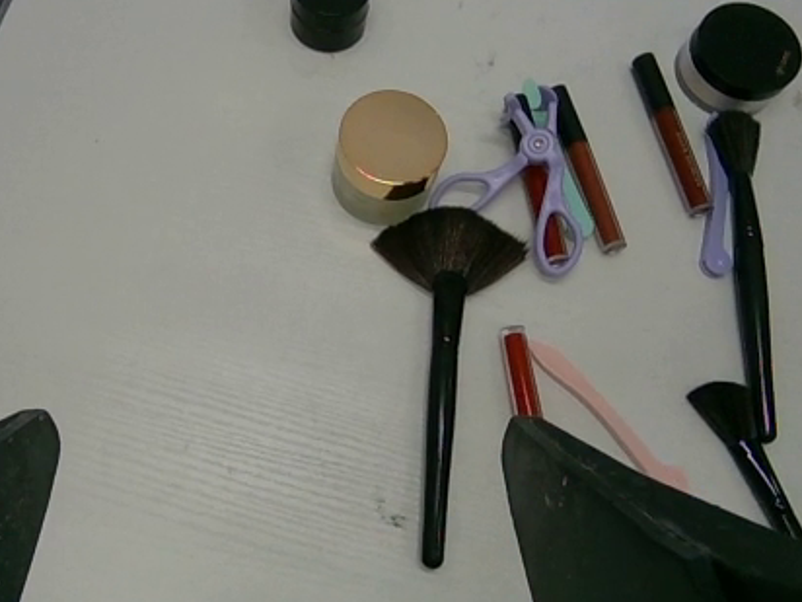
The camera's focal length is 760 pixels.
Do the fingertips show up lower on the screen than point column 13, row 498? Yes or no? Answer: no
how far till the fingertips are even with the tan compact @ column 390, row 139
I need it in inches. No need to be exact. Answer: 9
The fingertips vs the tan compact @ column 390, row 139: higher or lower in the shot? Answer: lower
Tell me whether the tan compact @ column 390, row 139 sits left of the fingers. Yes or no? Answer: no
